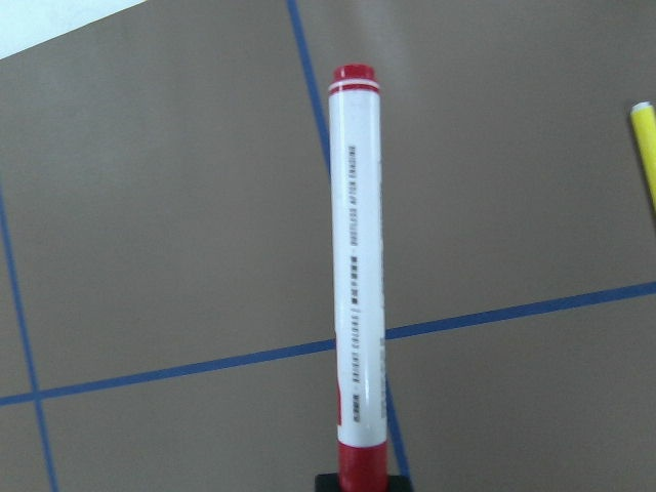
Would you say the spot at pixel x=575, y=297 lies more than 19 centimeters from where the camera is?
Yes
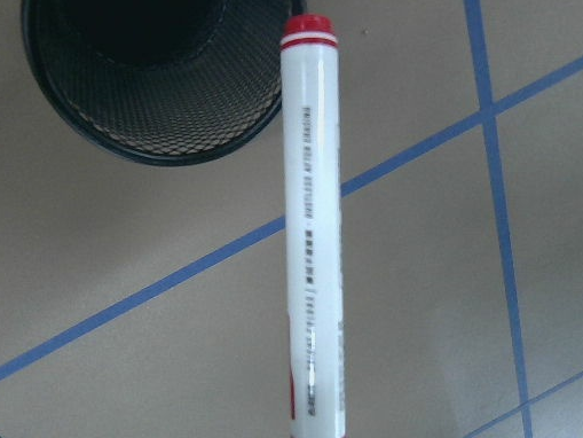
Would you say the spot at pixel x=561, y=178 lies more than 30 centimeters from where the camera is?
Yes
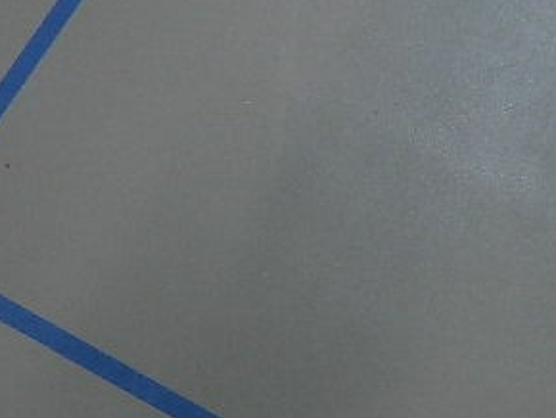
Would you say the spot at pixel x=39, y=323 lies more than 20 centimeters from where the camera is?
Yes
